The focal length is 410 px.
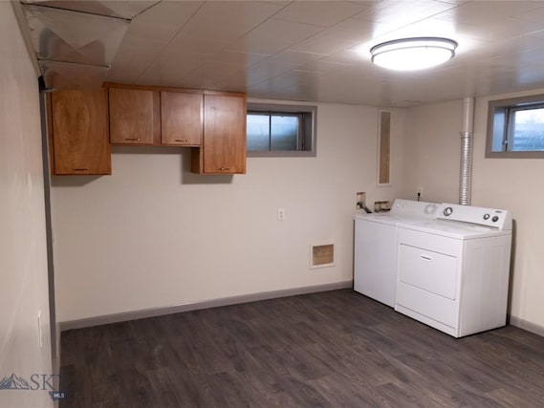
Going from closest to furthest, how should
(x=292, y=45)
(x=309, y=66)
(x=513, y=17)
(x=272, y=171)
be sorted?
(x=513, y=17) < (x=292, y=45) < (x=309, y=66) < (x=272, y=171)

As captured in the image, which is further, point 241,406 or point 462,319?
point 462,319

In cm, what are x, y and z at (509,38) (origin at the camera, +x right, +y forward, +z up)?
(126, 220, 88)

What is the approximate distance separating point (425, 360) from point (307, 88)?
2.49m

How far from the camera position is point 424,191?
494 centimetres

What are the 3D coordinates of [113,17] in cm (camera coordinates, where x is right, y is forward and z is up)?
(-47, 119, 55)

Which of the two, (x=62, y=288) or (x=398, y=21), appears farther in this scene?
(x=62, y=288)

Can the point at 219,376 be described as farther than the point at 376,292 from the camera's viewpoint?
No

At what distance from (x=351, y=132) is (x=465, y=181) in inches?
53.3

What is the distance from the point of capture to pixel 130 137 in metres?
3.45

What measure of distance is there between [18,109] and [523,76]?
3411 mm

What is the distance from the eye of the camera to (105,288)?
3.79 meters

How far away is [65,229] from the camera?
356cm

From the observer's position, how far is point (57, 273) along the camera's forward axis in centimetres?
352

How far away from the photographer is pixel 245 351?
11.0 feet

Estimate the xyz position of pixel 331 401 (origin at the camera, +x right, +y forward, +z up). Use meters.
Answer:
(0.39, 2.67, -1.29)

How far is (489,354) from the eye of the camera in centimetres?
337

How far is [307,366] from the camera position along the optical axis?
311 cm

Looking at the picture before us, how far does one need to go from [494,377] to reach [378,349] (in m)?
0.85

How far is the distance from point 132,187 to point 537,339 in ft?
12.8

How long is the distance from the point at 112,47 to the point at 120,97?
2.08 meters

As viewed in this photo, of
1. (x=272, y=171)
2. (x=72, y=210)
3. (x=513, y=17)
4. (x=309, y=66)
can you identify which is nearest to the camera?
(x=513, y=17)

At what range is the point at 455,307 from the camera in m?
3.63
